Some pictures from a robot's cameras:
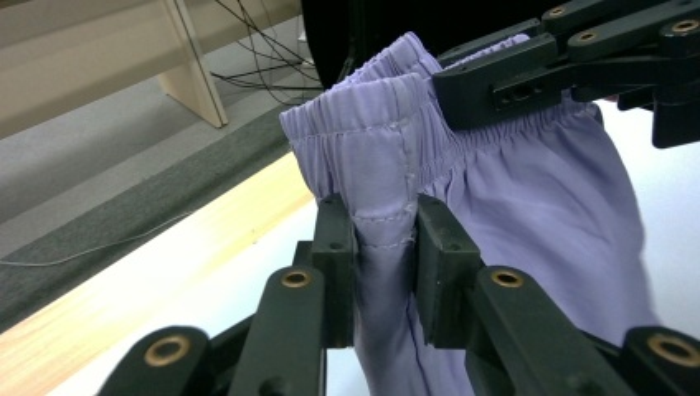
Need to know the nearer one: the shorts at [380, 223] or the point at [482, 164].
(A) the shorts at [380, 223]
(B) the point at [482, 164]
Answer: A
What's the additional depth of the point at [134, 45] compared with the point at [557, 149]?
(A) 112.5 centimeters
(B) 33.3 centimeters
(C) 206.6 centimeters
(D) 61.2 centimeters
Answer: A
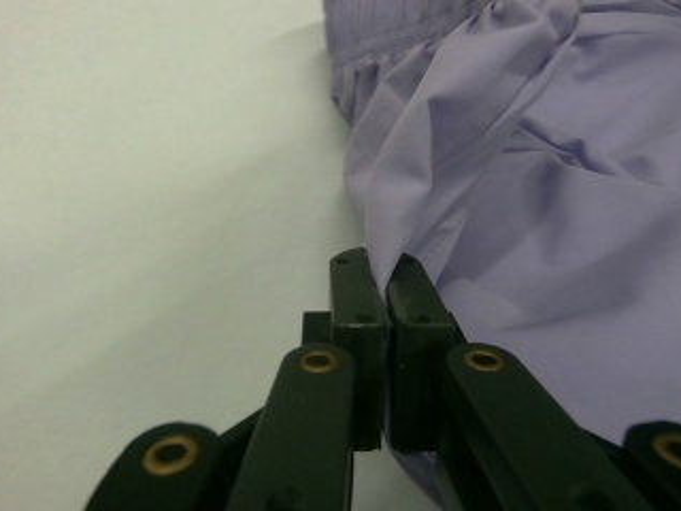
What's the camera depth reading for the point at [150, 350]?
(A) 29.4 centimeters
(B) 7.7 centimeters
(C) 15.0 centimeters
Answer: C
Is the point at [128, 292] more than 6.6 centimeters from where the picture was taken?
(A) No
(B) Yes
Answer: B
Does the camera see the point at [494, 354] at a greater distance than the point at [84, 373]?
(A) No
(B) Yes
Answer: A
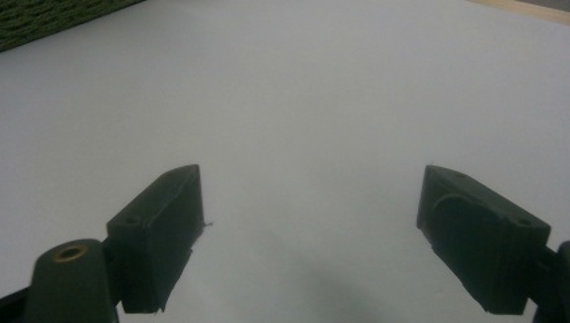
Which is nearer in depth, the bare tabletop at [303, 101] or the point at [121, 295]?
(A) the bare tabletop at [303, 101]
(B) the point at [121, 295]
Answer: B
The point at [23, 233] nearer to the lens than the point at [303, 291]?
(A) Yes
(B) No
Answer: B
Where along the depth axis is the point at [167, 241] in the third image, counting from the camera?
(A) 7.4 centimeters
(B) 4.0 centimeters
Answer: A
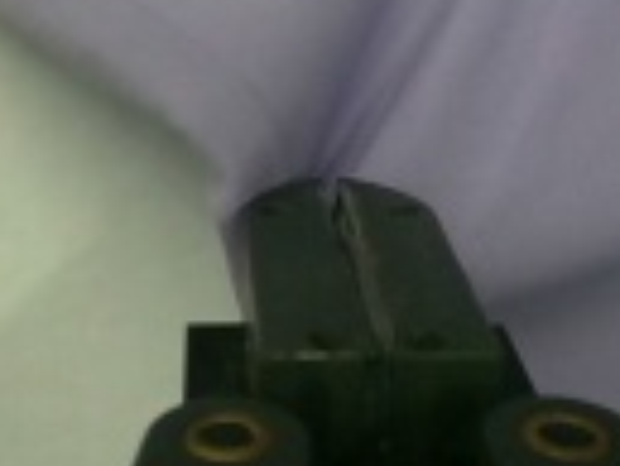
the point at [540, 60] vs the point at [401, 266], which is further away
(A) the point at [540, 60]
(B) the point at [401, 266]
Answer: A
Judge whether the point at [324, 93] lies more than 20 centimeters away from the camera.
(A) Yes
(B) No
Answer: B
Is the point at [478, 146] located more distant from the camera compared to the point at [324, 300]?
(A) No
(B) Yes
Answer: B
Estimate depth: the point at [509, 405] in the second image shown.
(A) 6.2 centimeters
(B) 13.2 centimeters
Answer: A
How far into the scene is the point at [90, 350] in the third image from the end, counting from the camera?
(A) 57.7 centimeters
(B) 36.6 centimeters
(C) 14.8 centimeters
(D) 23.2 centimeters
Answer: C
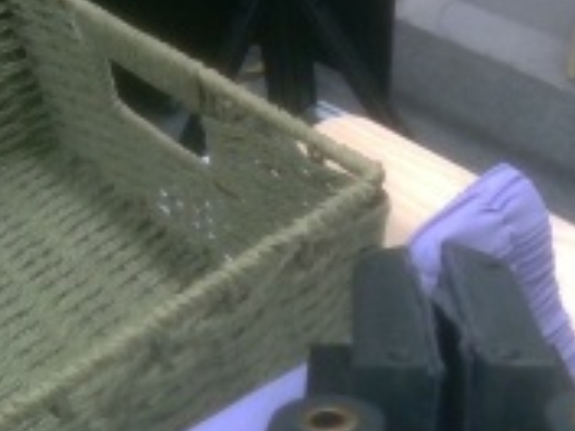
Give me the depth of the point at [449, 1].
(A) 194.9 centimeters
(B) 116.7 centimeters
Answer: A
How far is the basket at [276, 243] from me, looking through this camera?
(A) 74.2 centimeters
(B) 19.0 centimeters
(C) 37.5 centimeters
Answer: B
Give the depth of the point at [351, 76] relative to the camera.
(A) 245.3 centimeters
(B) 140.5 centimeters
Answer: B
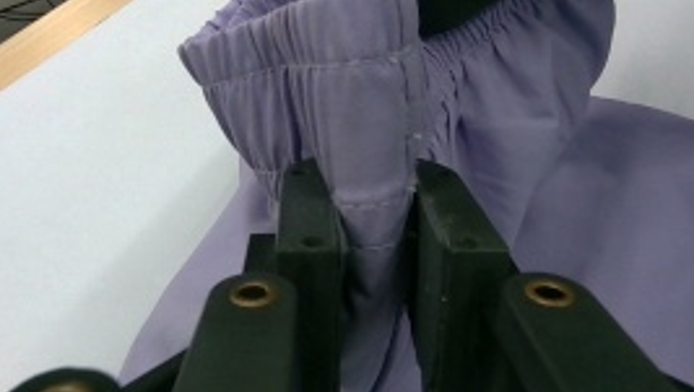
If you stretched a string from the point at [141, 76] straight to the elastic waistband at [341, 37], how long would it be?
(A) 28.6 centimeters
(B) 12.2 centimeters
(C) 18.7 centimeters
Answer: A
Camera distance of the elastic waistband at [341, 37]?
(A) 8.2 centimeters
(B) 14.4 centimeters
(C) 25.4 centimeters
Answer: A
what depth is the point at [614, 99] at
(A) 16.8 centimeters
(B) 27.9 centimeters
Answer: B
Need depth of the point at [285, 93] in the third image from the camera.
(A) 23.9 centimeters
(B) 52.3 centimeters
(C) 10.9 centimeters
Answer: A
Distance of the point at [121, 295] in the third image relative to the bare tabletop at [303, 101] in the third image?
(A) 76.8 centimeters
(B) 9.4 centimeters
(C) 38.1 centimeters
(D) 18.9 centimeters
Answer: D
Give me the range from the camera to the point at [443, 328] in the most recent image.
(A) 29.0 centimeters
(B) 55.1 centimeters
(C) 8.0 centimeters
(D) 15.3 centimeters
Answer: C
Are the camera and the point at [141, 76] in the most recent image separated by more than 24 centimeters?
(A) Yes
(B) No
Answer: A
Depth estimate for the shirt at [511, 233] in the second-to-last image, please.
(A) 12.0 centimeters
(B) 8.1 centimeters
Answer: A
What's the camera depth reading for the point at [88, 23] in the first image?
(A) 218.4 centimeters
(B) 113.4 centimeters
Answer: B
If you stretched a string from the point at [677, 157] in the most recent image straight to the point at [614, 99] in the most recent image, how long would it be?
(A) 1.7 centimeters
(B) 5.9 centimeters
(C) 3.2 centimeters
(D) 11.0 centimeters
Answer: B
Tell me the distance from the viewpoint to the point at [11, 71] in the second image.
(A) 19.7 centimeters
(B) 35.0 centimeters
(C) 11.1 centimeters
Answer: A
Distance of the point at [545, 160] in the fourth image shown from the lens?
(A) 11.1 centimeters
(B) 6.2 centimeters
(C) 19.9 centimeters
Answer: A
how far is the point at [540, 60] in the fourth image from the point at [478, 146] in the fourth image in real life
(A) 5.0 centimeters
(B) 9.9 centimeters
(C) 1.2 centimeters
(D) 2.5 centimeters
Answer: C
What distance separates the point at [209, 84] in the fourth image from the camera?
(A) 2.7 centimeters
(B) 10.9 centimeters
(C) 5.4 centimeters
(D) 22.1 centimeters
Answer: B
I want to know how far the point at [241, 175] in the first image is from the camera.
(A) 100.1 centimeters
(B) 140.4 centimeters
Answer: B
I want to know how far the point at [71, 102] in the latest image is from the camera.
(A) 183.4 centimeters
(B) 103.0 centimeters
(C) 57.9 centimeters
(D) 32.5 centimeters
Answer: D
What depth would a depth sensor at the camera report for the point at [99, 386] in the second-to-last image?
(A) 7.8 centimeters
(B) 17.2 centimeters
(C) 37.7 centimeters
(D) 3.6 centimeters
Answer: B
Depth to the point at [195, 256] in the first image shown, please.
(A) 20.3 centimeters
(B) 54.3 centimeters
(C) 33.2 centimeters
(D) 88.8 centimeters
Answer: C
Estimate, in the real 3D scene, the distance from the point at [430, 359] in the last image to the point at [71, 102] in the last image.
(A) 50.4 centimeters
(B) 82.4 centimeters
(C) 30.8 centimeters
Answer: C
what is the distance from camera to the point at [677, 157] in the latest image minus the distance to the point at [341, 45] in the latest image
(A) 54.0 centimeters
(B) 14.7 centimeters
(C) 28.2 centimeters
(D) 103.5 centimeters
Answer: B
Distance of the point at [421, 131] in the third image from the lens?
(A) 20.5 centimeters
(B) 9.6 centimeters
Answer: A
